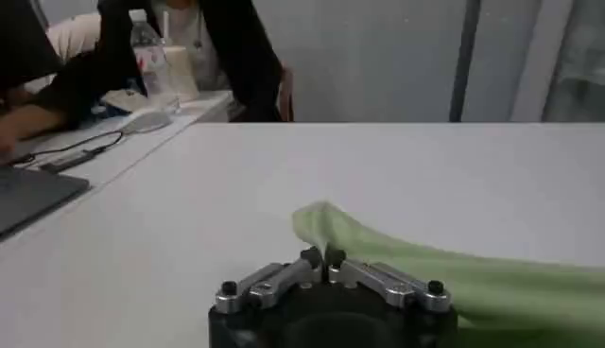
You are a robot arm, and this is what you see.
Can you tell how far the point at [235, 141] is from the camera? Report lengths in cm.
57.2 centimetres
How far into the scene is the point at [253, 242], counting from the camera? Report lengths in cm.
32.6 centimetres
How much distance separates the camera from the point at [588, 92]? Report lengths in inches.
44.6 inches
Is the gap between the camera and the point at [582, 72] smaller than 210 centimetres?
yes
